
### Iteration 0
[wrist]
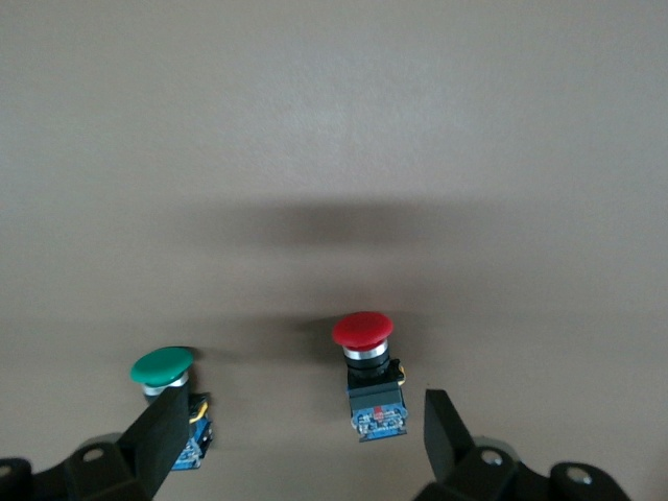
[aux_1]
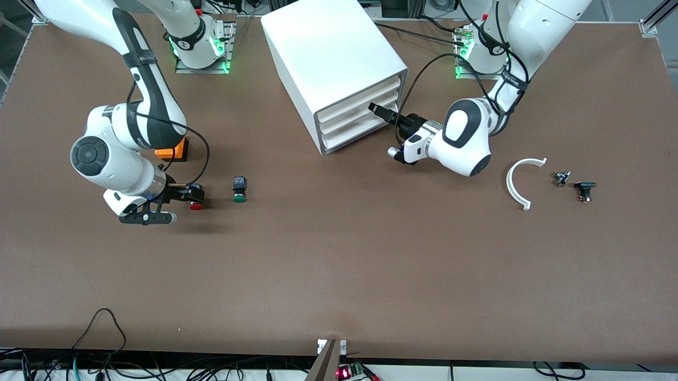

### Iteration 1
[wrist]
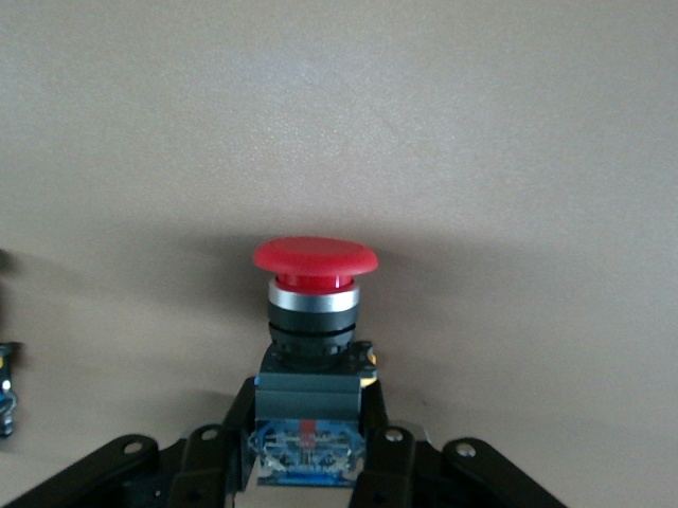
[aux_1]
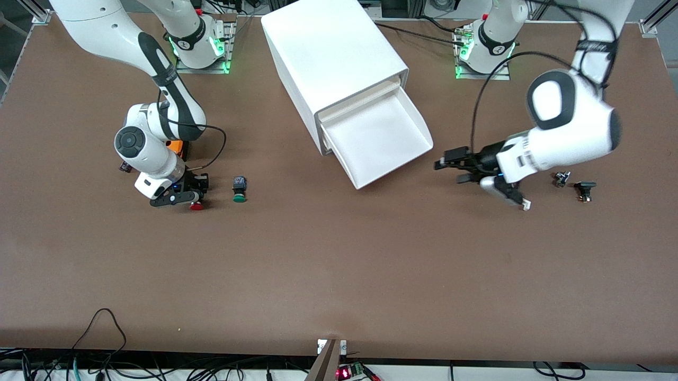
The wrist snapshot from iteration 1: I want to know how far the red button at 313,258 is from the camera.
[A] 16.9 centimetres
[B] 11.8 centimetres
[B] 11.8 centimetres

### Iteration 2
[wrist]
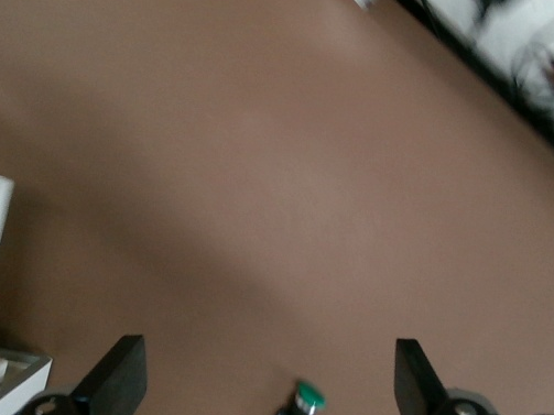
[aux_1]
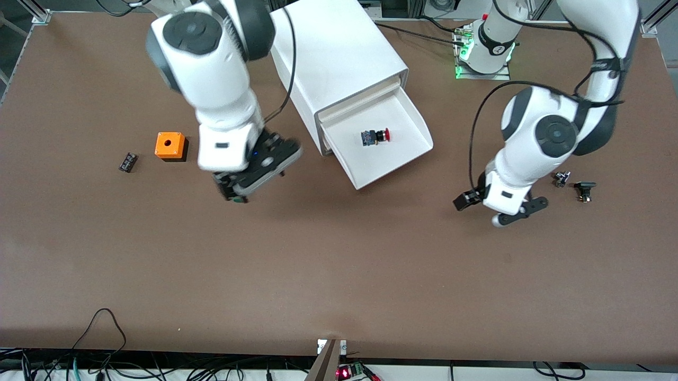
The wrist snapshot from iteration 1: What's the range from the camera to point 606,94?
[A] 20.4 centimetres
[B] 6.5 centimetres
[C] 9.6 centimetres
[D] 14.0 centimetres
[D] 14.0 centimetres
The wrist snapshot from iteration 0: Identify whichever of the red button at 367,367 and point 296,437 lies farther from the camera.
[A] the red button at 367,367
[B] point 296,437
[B] point 296,437
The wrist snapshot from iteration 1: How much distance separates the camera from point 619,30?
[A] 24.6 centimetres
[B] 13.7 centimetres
[B] 13.7 centimetres
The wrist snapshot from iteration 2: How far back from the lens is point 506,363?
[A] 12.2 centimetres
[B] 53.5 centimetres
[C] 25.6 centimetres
[B] 53.5 centimetres
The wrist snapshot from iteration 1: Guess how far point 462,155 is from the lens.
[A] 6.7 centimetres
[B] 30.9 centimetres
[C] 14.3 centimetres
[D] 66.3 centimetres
[C] 14.3 centimetres
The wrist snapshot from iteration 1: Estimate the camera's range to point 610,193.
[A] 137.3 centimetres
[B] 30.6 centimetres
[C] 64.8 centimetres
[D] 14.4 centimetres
[D] 14.4 centimetres
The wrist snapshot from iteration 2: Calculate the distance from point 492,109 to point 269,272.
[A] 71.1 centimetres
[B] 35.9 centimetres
[B] 35.9 centimetres
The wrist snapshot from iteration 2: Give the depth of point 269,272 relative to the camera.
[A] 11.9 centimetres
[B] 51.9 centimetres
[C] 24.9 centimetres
[B] 51.9 centimetres
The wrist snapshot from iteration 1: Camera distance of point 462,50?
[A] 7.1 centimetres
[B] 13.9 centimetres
[B] 13.9 centimetres
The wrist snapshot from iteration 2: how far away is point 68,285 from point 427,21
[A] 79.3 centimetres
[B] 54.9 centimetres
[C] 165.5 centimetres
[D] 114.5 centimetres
[B] 54.9 centimetres
